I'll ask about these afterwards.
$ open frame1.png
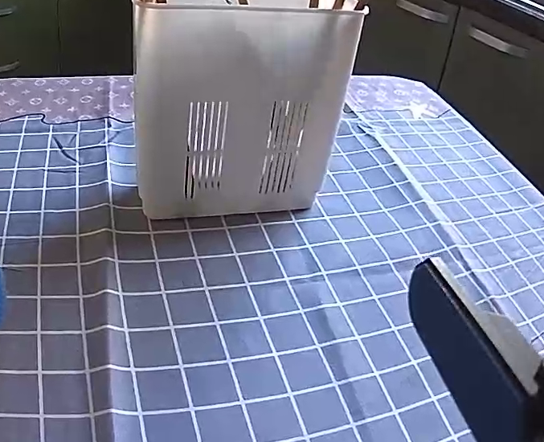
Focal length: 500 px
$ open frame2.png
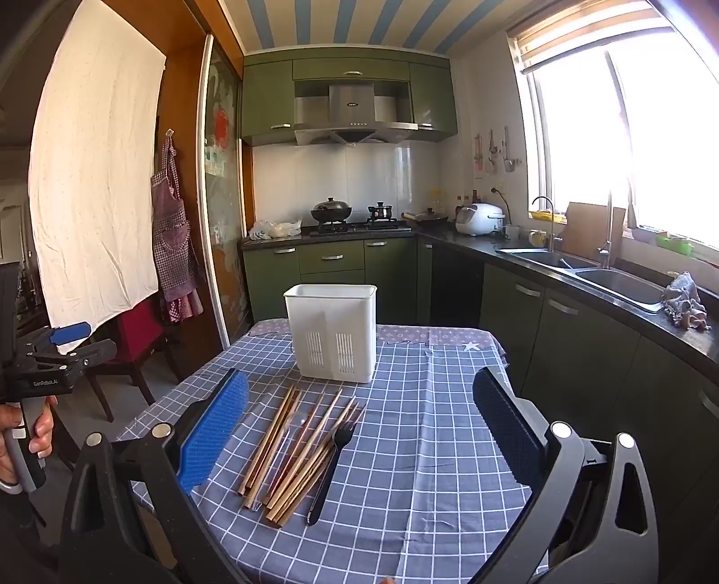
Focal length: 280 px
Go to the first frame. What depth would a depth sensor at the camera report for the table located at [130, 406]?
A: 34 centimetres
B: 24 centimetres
B

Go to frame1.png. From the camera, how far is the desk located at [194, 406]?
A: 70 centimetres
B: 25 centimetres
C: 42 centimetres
B

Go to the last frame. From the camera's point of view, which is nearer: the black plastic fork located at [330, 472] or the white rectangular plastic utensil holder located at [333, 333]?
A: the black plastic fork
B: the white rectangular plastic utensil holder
A

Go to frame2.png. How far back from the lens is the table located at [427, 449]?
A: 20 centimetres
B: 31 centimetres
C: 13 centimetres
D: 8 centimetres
B

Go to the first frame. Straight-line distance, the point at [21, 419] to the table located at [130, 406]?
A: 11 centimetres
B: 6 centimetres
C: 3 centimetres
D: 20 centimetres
B

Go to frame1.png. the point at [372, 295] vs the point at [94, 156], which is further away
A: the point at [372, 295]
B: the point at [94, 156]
B

